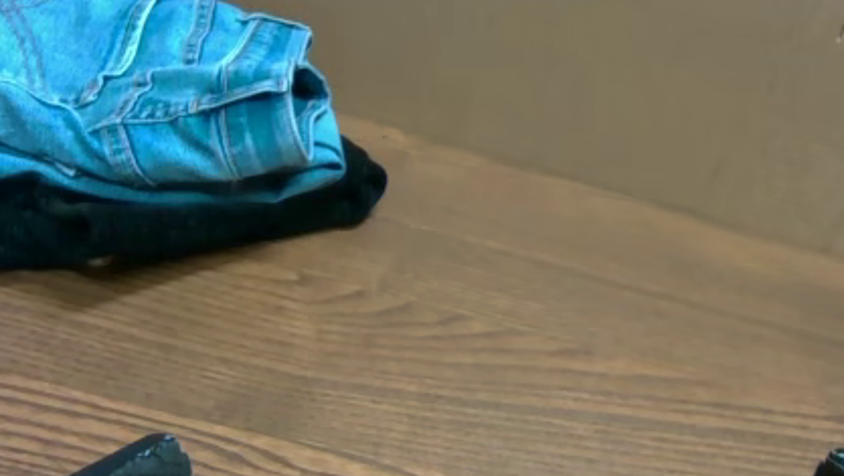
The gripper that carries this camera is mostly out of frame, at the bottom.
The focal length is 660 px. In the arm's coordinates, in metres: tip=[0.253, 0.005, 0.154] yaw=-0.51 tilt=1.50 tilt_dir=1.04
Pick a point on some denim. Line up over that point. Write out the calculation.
Denim: at (77, 57)
Going straight down, the gripper lands: below the picture
Error right in the picture ≈ -0.233 m
Error up in the picture ≈ 0.324 m
Picture right, in the arm's axes = (cos(yaw), sin(yaw)) = (cos(-0.51), sin(-0.51)) = (0.873, -0.488)
Picture up, in the arm's axes = (-sin(yaw), cos(yaw)) = (0.488, 0.873)
Move = error right * picture right + error up * picture up = -0.233 * (0.873, -0.488) + 0.324 * (0.488, 0.873) = (-0.045, 0.397) m
Target = tip + move = (0.253, 0.005) + (-0.045, 0.397) = (0.208, 0.402) m
Distance to move = sqrt((-0.045)^2 + 0.397^2) = 0.400 m
Lined up to begin with (within 0.02 m)? 0.400 >= 0.02, so no
